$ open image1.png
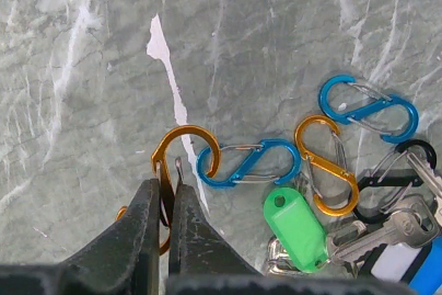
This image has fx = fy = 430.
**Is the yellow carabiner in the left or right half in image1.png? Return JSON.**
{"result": "right"}

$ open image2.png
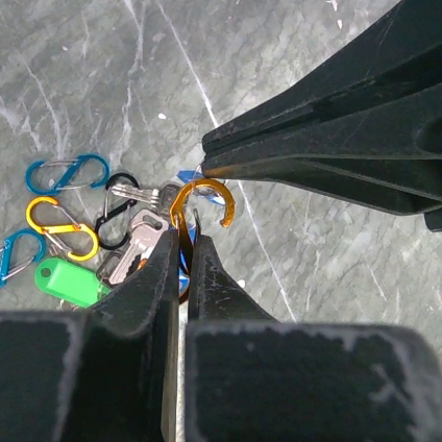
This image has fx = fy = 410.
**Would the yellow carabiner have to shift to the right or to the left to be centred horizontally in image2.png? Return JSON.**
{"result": "right"}

